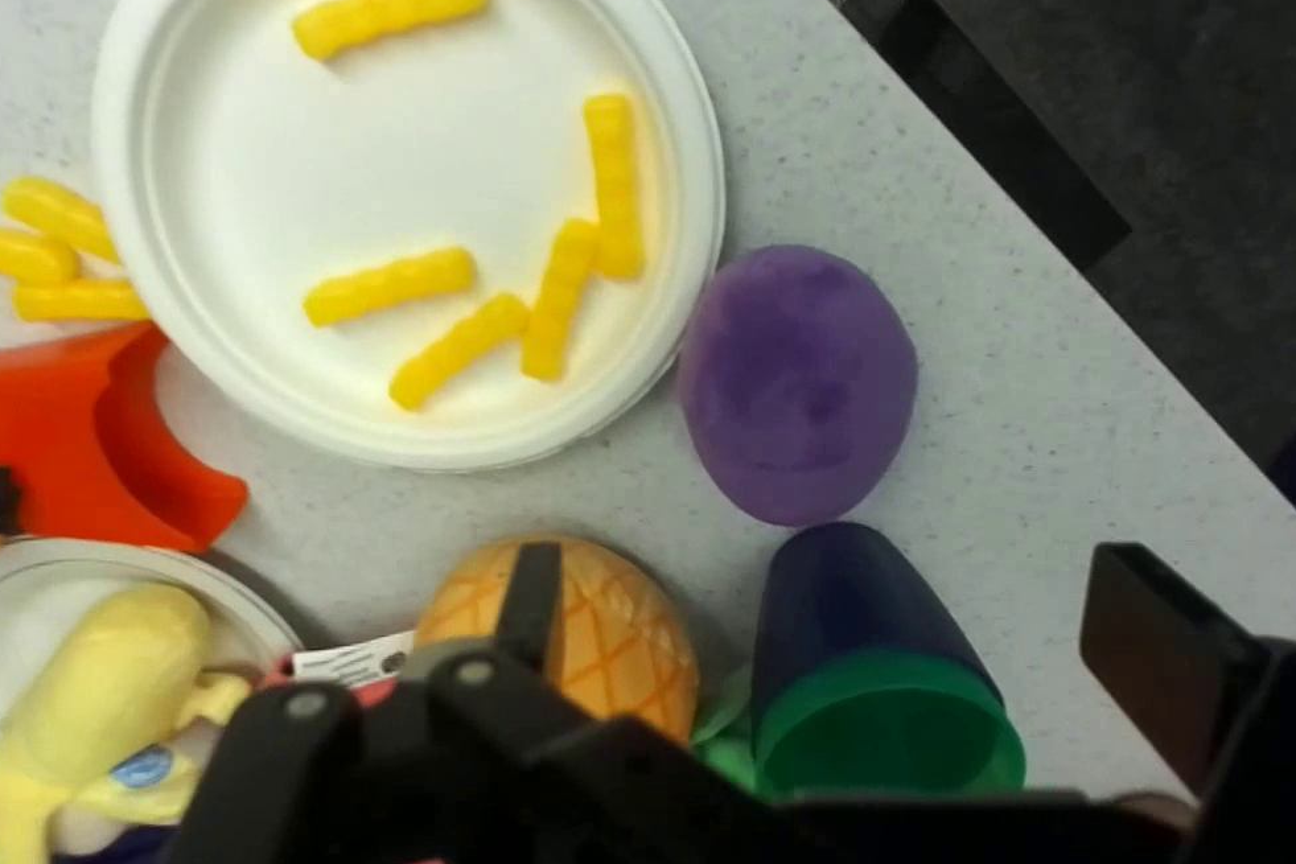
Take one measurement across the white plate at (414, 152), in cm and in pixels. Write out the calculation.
Actual size ≈ 17.8 cm
Edge pixels: (107, 225), (723, 225)
Size in pixels = 723 − 107 = 616 px
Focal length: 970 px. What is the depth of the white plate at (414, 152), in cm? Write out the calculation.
Distance from the camera = focal length × actual size / size in pixels = 970 × 17.8 / 616 = 28.0 cm
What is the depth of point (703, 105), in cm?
26.4
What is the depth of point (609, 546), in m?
0.359
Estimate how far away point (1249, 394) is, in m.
1.306
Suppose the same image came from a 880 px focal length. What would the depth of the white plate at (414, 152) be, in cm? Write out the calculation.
Distance from the camera = focal length × actual size / size in pixels = 880 × 17.8 / 616 = 25.4 cm
